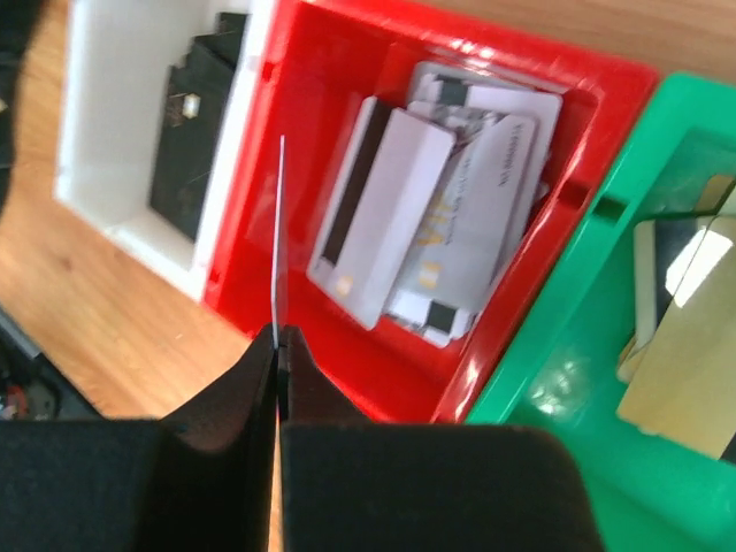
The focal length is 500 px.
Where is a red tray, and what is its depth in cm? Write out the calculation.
Position in the image: (349, 45)
Opposite edges: (237, 167), (558, 255)
Apparent span = sqrt((558 - 237)^2 + (255 - 167)^2) = 333 px
Actual span: about 12.0 cm
Depth = focal length * actual span / apparent span = 500 * 12.0 / 333 = 18.0 cm
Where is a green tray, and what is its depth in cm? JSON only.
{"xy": [677, 500], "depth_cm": 20.5}
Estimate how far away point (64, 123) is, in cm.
25.9
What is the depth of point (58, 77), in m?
0.38
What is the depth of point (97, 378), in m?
0.45
